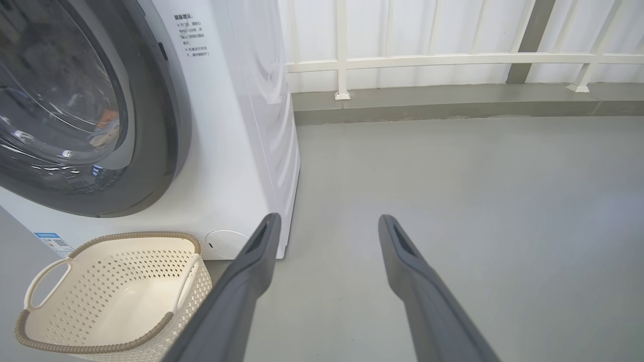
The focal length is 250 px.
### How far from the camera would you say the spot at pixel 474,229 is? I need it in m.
Close to 0.573 m.

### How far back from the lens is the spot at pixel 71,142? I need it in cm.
Approximately 41.4 cm.

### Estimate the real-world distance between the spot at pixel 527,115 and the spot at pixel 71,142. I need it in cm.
Roughly 141.2 cm.

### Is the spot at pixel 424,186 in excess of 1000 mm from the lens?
no

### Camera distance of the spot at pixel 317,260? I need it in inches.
The spot at pixel 317,260 sits about 21.4 in away.

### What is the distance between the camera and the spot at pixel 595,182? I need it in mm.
Around 651 mm.

